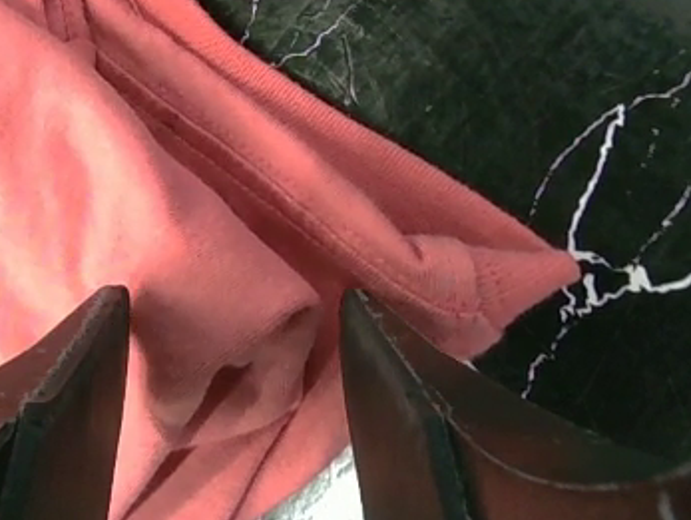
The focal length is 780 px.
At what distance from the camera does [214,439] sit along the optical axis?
0.527 ft

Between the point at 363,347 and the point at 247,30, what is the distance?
84mm

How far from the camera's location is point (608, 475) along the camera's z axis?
0.214 ft

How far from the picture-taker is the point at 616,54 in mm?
150

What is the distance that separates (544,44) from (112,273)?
0.095 metres

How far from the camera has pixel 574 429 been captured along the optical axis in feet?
0.289

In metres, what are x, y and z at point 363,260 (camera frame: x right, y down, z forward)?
(0.003, 0.000, 0.152)

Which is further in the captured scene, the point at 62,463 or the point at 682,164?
the point at 682,164

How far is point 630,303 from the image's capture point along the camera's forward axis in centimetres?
15.5

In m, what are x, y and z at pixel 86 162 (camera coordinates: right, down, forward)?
(-0.051, -0.019, 0.149)

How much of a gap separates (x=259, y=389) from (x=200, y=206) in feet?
0.129

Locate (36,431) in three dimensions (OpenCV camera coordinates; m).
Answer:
(-0.033, 0.019, 0.082)

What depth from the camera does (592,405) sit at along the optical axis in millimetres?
159

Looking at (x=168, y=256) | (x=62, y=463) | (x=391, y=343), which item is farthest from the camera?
(x=168, y=256)

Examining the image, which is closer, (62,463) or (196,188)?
(62,463)

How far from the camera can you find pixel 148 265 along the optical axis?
0.143 m

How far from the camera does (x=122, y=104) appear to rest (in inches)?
6.00

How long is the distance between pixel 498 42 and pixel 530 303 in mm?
52

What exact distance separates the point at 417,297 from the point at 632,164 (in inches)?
1.86

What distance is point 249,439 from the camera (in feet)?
0.553

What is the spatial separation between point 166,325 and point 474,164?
69 millimetres

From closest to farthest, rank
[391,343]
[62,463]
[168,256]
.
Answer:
[62,463] < [391,343] < [168,256]

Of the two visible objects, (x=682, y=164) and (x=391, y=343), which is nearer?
(x=391, y=343)
